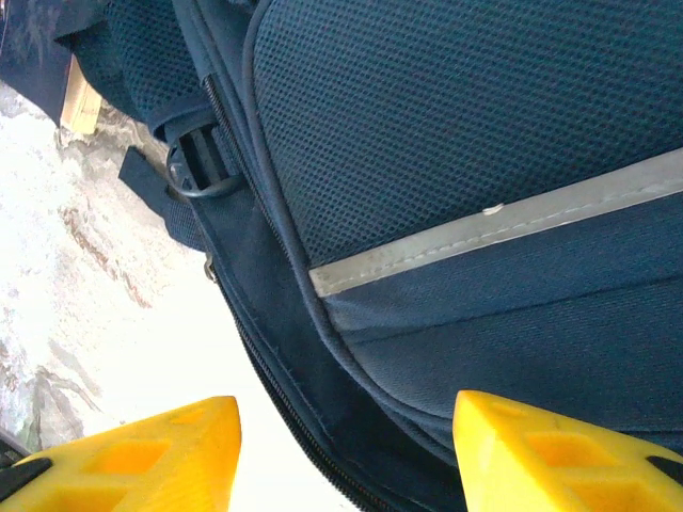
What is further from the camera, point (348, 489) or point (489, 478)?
point (348, 489)

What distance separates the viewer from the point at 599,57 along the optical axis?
97 mm

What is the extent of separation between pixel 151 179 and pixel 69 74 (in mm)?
87

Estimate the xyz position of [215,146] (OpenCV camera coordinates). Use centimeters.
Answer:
(-5.4, -4.7, 17.6)

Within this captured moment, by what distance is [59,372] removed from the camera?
33.6cm

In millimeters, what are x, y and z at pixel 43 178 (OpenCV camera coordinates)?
(-240, -62, 330)

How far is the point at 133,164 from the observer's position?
0.273 metres

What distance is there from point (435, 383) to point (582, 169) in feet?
0.231

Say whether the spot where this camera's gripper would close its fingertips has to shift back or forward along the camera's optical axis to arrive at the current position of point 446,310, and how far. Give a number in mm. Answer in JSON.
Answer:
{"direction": "forward", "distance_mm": 27}

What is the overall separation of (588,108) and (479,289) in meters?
0.052

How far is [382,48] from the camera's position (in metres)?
0.121

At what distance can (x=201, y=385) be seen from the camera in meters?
0.259

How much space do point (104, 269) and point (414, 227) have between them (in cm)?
26.3

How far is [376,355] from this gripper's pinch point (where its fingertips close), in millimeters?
41

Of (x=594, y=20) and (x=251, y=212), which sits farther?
(x=251, y=212)

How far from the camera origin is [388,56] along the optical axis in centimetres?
12.0

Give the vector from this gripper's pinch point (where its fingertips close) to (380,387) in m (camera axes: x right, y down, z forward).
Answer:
(0.011, 0.007, 0.040)

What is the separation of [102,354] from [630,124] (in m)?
0.339

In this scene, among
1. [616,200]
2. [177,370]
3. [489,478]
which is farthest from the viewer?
[177,370]

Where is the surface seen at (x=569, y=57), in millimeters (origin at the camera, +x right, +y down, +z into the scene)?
(55, -49, 100)

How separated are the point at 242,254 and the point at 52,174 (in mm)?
250

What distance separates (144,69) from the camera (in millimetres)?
179

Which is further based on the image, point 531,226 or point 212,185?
point 212,185

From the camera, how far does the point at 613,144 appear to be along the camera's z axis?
0.318 ft

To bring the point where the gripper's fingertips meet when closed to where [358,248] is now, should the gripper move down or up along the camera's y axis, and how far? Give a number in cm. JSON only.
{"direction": "up", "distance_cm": 3.8}

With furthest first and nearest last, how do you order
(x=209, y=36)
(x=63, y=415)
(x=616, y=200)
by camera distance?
(x=63, y=415) > (x=209, y=36) > (x=616, y=200)

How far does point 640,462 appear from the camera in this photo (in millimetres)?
61
